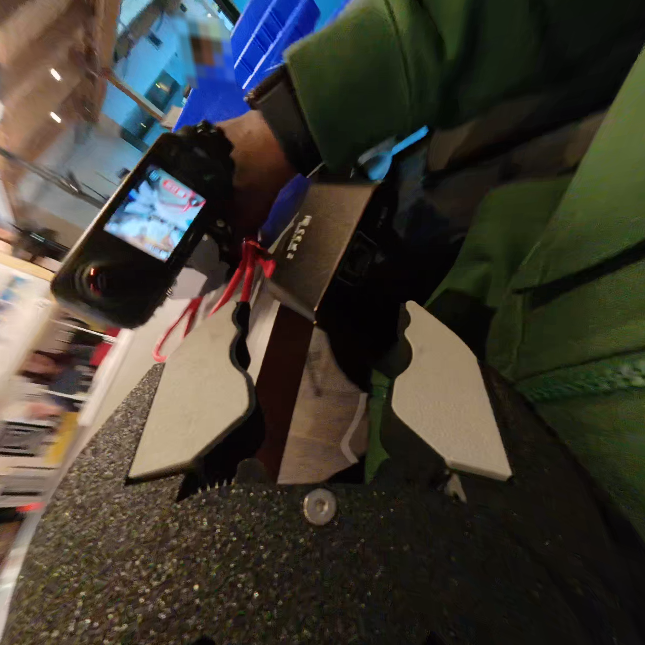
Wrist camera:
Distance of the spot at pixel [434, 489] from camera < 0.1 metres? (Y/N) Y
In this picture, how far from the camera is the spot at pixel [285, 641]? 0.036 metres
